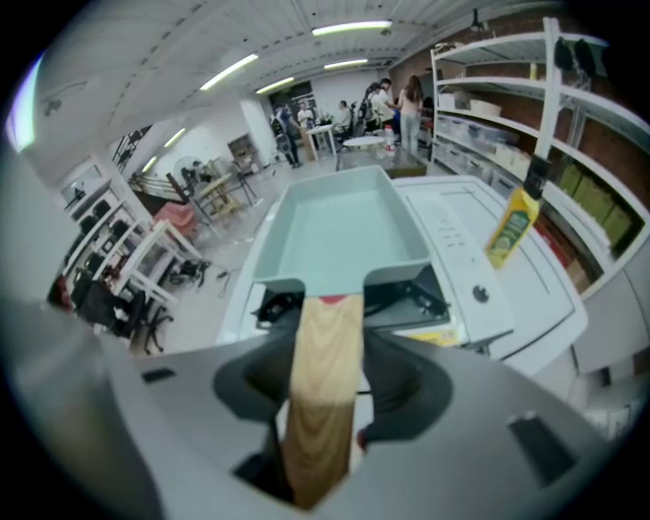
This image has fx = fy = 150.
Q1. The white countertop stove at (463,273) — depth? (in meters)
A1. 0.144

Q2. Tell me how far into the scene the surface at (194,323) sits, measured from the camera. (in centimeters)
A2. 121.5

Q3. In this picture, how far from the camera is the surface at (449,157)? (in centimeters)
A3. 174.3

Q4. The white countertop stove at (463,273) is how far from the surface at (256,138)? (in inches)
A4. 229.0

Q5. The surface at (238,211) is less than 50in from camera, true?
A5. no

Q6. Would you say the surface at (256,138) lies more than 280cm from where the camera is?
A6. yes

